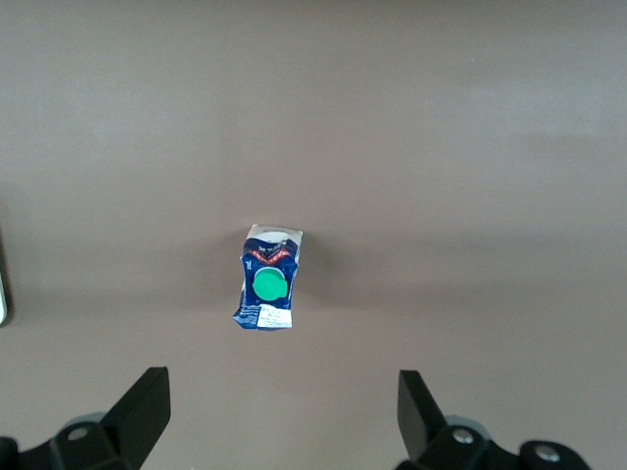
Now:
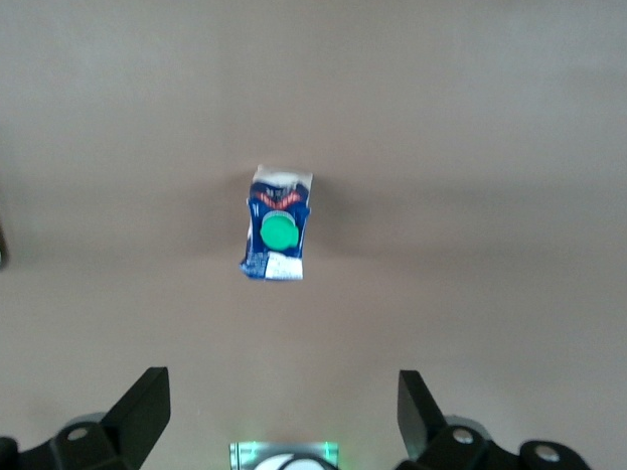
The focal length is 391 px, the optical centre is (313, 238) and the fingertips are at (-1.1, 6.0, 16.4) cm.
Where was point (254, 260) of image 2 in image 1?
[247, 311]
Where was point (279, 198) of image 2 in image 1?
[270, 254]
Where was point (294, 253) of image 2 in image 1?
[283, 303]
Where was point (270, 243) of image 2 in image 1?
[261, 295]
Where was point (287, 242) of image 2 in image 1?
[277, 293]
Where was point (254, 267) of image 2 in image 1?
[247, 317]
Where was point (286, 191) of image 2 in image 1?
[276, 248]
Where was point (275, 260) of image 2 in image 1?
[266, 310]
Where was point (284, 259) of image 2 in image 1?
[274, 309]
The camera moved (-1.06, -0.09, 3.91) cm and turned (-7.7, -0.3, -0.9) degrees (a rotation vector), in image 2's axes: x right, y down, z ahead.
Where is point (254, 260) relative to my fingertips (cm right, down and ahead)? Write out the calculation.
In image 1: (247, 311)
Lens distortion: small
With the camera's turn undone = (247, 311) rotated by (7.7, 0.3, 0.9) degrees = (249, 257)
Parallax in x = 249 − 254 = -5 px, too small to triangulate
Depth by eye ≈ 36.9 cm
Right of the camera = (x − centre x) × depth ÷ focal length = (254 − 313) × 36.9 ÷ 391 = -5.6 cm
Down from the camera = (y − centre y) × depth ÷ focal length = (260 − 238) × 36.9 ÷ 391 = 2.1 cm
Offset = (right, down, depth) − fingertips = (-5.6, 2.1, 36.9) − (-1.1, 6.0, 16.4) = (-4.5, -3.9, 20.5) cm
Between the fingers? no
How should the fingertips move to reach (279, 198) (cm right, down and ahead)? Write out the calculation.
In image 1: (270, 254)
Lens distortion: small
With the camera's turn undone = (270, 254) rotated by (7.7, 0.3, 0.9) degrees = (272, 201)
Parallax in x = 272 − 279 = -7 px, too small to triangulate
Depth by eye ≈ 38.8 cm
Right of the camera = (x − centre x) × depth ÷ focal length = (279 − 313) × 38.8 ÷ 391 = -3.4 cm
Down from the camera = (y − centre y) × depth ÷ focal length = (198 − 238) × 38.8 ÷ 391 = -4.0 cm
Offset = (right, down, depth) − fingertips = (-3.4, -4.0, 38.8) − (-1.1, 6.0, 16.4) = (-2.3, -10.0, 22.4) cm
Between the fingers? no
